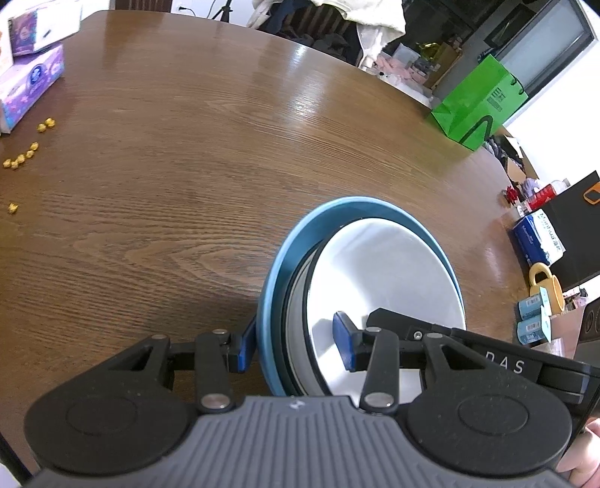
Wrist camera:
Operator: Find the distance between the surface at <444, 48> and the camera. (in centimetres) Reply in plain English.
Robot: Close to 276.3 cm.
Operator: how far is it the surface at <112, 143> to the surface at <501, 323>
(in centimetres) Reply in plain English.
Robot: Somewhere around 65.3 cm.
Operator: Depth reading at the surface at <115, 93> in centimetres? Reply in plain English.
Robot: Approximately 26.8 cm.
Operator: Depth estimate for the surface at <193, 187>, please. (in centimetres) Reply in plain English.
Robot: 26.4 cm from the camera.
